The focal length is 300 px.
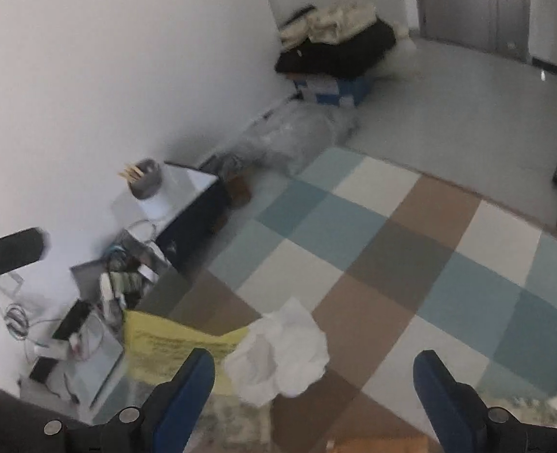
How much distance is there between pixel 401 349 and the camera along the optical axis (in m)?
0.17

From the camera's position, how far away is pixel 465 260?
19.2 centimetres

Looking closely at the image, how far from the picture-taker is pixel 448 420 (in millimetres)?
63

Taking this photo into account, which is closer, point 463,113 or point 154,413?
point 154,413

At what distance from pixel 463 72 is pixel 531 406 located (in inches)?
71.52

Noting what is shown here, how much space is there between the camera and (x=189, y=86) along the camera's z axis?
37.42 inches

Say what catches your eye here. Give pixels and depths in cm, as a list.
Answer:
- crumpled white tissue (281, 357): 16.6 cm
- small wrapper (526, 408): 11.0 cm
- checked tablecloth (410, 246): 21.6 cm
- yellow-labelled plastic bag (172, 347): 19.5 cm

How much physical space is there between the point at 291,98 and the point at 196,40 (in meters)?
0.54

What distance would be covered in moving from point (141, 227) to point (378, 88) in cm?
121.7

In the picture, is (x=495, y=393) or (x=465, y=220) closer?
(x=495, y=393)

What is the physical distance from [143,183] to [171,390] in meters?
0.82

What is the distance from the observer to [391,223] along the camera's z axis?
23.5 centimetres

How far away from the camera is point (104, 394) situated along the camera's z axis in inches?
26.27

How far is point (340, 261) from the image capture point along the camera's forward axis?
0.23 m

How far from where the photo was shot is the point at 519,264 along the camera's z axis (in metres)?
0.17

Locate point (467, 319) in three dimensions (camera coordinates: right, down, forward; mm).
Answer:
(127, 60, 164)

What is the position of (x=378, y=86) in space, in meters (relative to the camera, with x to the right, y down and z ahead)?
(0.476, -0.725, 1.334)

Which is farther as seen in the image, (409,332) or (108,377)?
(108,377)
